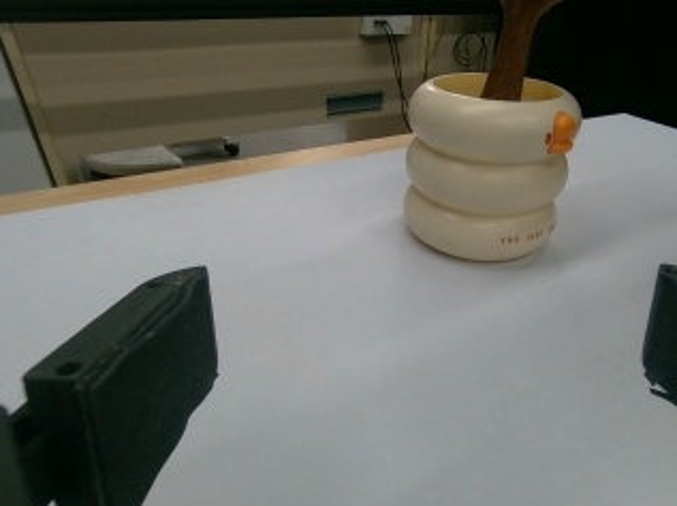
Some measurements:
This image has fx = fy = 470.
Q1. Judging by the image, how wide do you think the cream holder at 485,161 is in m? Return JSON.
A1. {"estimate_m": 0.097}

